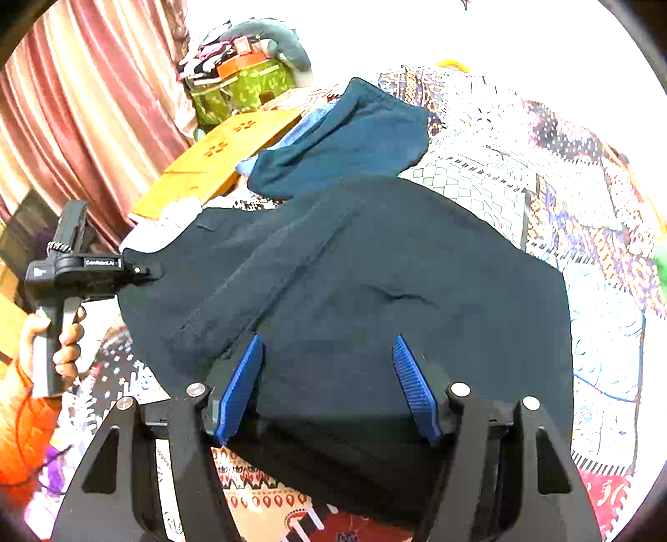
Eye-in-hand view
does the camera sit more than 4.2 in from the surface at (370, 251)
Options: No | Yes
Yes
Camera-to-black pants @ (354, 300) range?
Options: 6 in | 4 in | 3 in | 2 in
6 in
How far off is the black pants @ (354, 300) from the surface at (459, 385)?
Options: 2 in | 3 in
3 in
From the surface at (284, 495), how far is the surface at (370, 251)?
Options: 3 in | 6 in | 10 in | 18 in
6 in
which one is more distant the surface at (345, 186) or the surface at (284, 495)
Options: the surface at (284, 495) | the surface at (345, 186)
the surface at (345, 186)
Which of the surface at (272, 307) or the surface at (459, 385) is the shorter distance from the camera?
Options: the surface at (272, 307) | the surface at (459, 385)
the surface at (459, 385)
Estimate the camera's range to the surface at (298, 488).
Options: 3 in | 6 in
3 in
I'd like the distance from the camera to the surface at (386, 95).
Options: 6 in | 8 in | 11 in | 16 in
16 in
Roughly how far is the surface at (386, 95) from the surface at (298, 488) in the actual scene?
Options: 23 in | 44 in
23 in
